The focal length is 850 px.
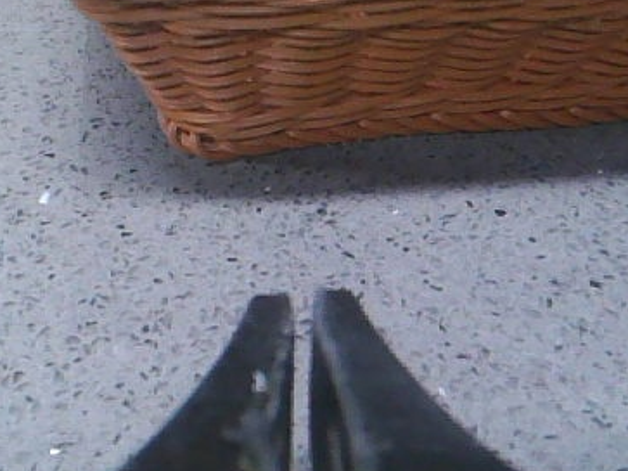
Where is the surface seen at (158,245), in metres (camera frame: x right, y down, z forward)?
(-0.037, 0.002, 0.202)

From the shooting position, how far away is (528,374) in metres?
0.177

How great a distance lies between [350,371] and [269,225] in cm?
11.4

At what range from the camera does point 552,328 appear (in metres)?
0.186

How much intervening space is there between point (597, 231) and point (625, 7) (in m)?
0.054

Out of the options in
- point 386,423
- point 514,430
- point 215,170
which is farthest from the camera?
point 215,170

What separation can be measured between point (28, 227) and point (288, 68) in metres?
0.073

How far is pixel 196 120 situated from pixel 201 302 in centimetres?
5.4

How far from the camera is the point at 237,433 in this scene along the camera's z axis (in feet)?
0.279

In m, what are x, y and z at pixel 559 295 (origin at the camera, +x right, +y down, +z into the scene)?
(0.055, 0.013, 0.194)

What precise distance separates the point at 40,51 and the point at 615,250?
181 mm

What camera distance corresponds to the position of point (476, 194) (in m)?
0.221

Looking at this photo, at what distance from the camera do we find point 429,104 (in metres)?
0.226

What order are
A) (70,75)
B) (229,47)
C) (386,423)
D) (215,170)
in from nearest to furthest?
1. (386,423)
2. (229,47)
3. (215,170)
4. (70,75)

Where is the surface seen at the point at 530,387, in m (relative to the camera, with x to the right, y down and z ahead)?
(0.043, 0.030, 0.175)

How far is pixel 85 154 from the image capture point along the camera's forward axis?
227 millimetres

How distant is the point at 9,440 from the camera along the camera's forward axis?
6.32 inches

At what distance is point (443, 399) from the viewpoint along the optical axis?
6.85 inches

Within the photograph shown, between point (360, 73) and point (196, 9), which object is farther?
point (360, 73)

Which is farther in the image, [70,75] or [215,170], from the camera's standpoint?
[70,75]

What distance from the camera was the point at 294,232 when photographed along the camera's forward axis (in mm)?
207

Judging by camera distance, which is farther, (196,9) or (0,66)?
(0,66)

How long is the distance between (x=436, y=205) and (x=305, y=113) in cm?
4.2
